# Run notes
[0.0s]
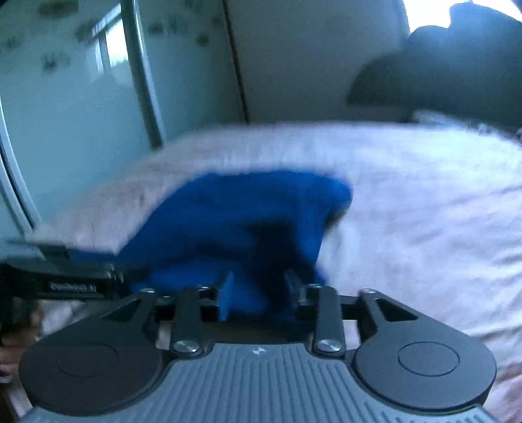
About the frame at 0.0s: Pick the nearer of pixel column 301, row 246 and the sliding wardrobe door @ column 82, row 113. pixel column 301, row 246
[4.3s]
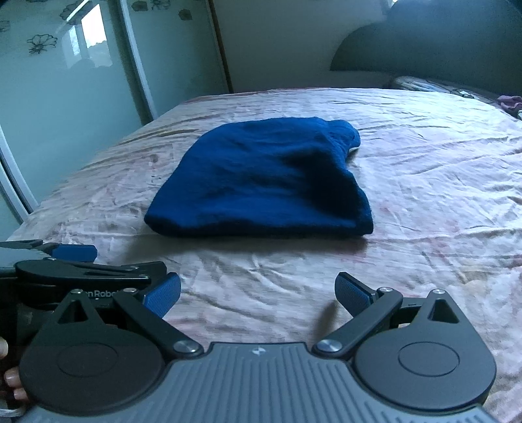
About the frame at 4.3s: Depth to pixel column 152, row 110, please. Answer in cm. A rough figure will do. 100
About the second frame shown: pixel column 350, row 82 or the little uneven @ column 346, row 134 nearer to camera little uneven @ column 346, row 134
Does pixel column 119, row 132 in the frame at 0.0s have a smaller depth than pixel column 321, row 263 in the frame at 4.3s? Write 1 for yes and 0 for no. 0
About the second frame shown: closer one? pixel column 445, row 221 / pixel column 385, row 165 pixel column 445, row 221
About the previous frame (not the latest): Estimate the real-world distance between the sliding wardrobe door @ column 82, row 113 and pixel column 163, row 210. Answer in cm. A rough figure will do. 84
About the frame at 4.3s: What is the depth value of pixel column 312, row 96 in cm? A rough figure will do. 61
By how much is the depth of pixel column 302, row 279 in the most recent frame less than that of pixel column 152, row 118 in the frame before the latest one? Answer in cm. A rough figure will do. 84
